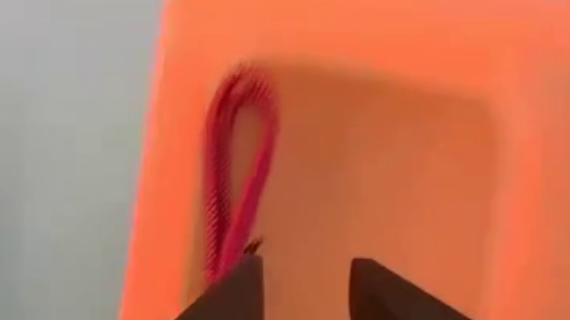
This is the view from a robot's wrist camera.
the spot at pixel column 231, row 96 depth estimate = 20.4 cm.
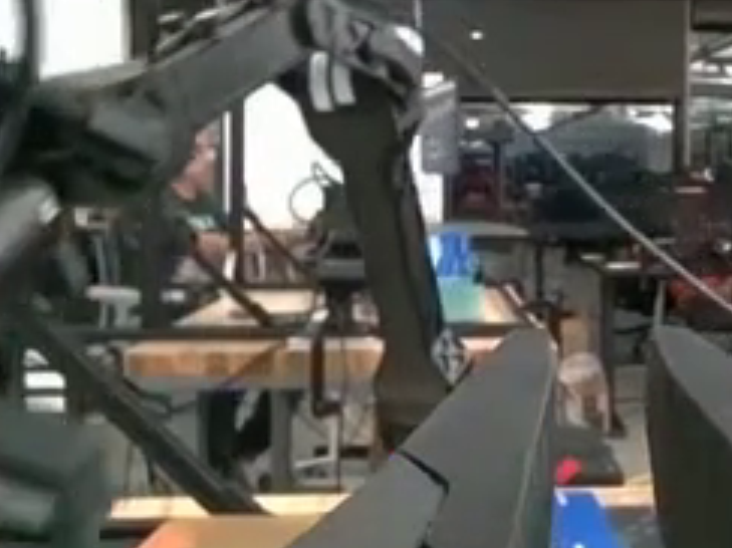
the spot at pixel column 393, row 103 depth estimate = 65.3 cm.
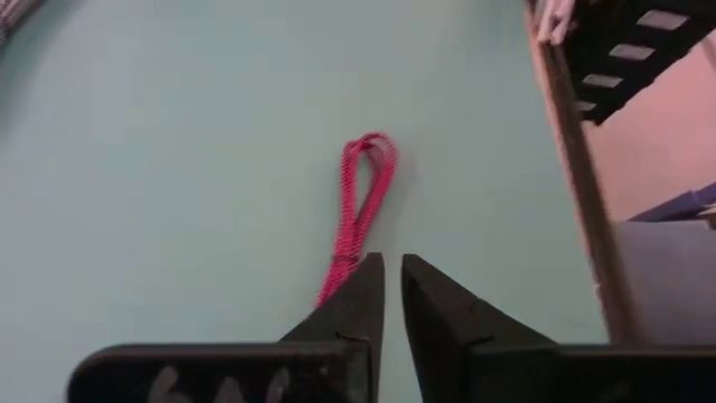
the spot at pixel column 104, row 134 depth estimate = 20.6 cm.
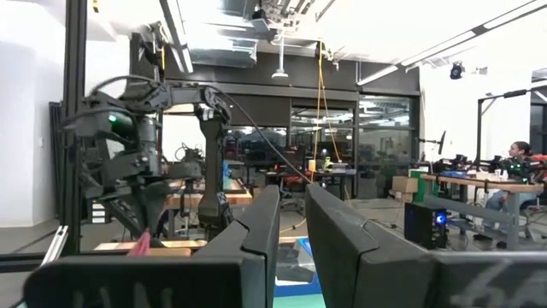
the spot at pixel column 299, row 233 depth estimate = 335.9 cm.
